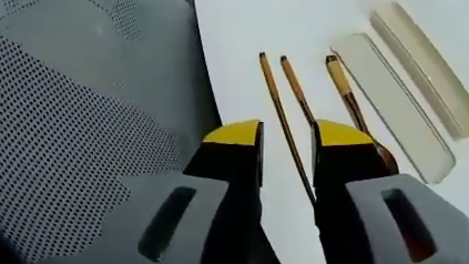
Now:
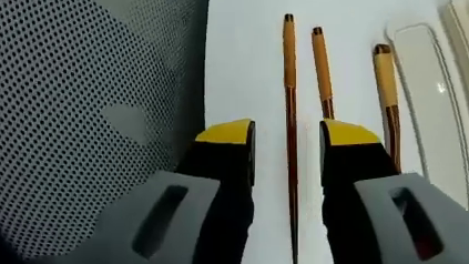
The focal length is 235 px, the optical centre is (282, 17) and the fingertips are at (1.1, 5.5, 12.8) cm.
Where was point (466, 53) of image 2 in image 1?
[397, 45]
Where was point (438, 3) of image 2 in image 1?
[368, 15]
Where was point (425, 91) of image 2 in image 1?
[371, 78]
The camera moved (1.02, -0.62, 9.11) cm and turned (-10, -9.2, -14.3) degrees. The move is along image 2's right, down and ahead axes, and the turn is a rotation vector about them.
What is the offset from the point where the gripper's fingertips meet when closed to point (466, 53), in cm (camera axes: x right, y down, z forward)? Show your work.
Match in image 1: (397, 45)
Lens distortion: too large to triangulate
Depth by eye ≈ 18.5 cm
Right of the camera ≈ 18.9 cm
Down from the camera ≈ 3.7 cm
Offset = (right, down, depth) − fingertips = (18.9, 3.7, 18.5) − (1.1, 5.5, 12.8) = (17.8, -1.8, 5.7) cm
Between the fingers? no
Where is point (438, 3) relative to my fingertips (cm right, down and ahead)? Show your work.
Match in image 1: (368, 15)
Lens distortion: too large to triangulate
Depth by eye ≈ 22.4 cm
Right of the camera ≈ 17.7 cm
Down from the camera ≈ -1.5 cm
Offset = (right, down, depth) − fingertips = (17.7, -1.5, 22.4) − (1.1, 5.5, 12.8) = (16.6, -7.0, 9.6) cm
Between the fingers? no
